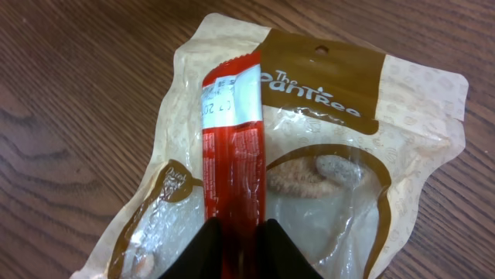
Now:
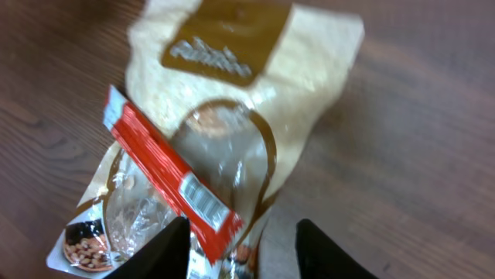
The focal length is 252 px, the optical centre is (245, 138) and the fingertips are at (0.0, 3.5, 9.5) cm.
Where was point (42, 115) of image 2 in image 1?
[39, 109]
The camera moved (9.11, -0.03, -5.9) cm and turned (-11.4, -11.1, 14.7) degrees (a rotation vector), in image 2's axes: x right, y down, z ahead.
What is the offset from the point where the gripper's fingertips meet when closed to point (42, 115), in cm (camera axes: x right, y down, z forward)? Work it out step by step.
Same point in image 1: (39, 109)
Lens distortion: small
Without the rotation = (39, 109) rotated by (11.4, 11.1, -14.7) degrees = (100, 107)
Disparity in x = 100 − 42 = 58 px
Pixels from centre = 100 − 245 = -145 px
Depth = (focal length × move right − pixels from centre × move ahead) ÷ disparity = (252 × 9.11 − (-145) × (-5.9)) ÷ 58 = (2295.72 − 855.5) ÷ 58 = 1440.22 ÷ 58 = 24.8 cm
Right of the camera ≈ -20.3 cm
Down from the camera ≈ -2.3 cm
Offset = (right, down, depth) − fingertips = (-20.3, -2.3, 24.8) − (0.0, 3.5, 9.5) = (-20.3, -5.8, 15.3) cm
Between the fingers? no
